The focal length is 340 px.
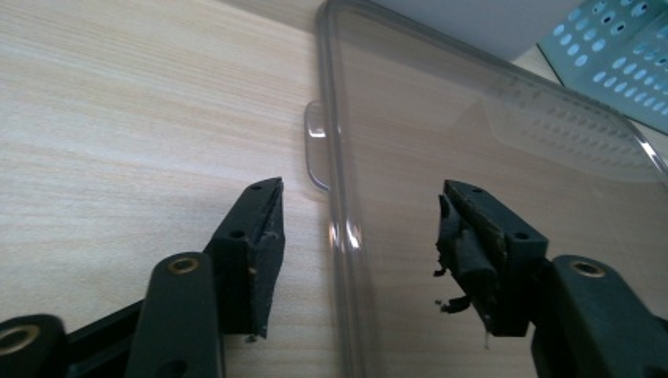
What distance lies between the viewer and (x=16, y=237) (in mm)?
82

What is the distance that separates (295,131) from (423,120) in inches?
3.01

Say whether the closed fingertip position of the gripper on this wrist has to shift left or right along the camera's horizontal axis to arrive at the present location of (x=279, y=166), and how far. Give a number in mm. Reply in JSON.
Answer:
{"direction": "left", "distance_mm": 29}

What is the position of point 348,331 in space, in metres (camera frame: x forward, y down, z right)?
(0.104, 0.043, 0.005)

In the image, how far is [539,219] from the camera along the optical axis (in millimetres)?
180

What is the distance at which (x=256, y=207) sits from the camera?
77mm

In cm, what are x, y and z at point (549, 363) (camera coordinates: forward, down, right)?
(6.4, 3.3, 4.1)

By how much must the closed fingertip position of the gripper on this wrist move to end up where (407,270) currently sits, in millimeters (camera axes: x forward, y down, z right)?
(12, 22, 17)

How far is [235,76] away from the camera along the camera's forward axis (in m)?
0.140

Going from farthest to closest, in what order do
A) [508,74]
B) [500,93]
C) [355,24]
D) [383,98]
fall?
[508,74] > [500,93] > [355,24] > [383,98]

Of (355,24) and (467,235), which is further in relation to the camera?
(355,24)

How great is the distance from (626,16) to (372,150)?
0.265 meters

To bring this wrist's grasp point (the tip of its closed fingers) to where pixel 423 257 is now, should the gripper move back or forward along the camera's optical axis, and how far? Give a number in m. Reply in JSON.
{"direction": "forward", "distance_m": 0.018}

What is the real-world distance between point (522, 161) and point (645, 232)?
106 millimetres

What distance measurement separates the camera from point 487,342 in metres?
0.124

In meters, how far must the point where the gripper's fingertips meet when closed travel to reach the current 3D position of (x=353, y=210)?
0.016

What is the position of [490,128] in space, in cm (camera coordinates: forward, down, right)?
(20.7, -3.7, 9.5)

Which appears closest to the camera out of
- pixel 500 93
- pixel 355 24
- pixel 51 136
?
pixel 51 136

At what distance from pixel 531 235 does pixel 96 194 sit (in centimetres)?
10.9

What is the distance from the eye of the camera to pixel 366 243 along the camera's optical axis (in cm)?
12.4

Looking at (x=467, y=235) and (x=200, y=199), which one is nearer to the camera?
(x=467, y=235)

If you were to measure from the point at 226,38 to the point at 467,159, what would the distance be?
0.430ft

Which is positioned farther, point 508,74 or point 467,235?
point 508,74

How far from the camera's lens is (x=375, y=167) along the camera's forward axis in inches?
5.76

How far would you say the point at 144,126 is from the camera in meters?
0.111

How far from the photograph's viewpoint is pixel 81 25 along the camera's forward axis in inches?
4.78

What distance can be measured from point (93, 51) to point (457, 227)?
0.435 ft
